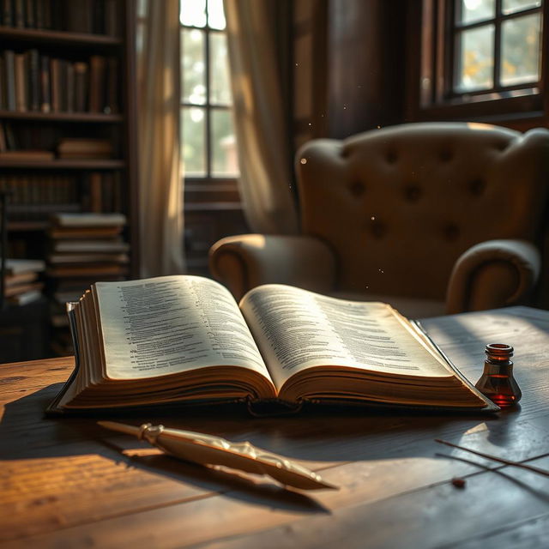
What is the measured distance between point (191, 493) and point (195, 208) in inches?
105

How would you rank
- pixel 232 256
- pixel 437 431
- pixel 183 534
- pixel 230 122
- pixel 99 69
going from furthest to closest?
pixel 230 122, pixel 99 69, pixel 232 256, pixel 437 431, pixel 183 534

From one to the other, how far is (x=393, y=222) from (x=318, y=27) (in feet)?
3.88

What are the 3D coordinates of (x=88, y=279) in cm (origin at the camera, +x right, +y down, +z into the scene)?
(-75, 2, 272)

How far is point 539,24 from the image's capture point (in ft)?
8.62

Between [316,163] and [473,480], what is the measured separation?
1.99 m

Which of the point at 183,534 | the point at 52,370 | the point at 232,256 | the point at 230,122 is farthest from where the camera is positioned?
the point at 230,122

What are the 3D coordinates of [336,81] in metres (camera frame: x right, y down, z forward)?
(0.29, -0.89, 3.09)

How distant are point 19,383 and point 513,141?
73.4 inches

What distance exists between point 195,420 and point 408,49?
2.68 metres

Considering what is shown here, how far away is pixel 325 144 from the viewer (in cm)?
258

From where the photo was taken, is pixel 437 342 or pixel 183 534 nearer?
pixel 183 534

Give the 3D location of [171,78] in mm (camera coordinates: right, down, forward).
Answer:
(-469, -889, 3043)

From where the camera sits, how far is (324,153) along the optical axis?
8.31ft

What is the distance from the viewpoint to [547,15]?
2.45m

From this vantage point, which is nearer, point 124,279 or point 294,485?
point 294,485

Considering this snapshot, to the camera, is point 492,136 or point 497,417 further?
point 492,136

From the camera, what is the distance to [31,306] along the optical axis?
241 centimetres

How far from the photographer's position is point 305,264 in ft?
7.61

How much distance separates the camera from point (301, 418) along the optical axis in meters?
0.77

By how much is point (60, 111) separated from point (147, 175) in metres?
0.47

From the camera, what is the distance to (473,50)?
2.92 m

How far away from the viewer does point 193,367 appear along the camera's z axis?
29.7 inches
